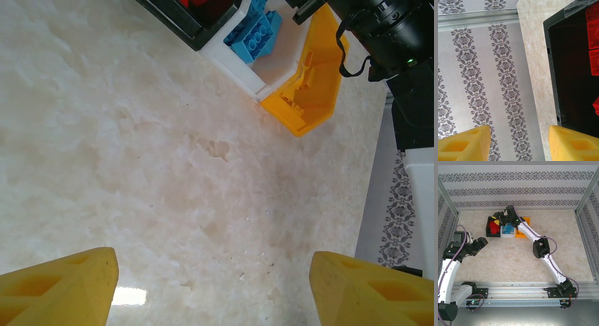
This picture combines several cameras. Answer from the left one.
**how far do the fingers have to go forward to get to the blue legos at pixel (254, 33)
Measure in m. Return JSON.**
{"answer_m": 0.317}

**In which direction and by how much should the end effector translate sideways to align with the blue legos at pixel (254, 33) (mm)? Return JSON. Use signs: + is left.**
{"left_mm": -52}

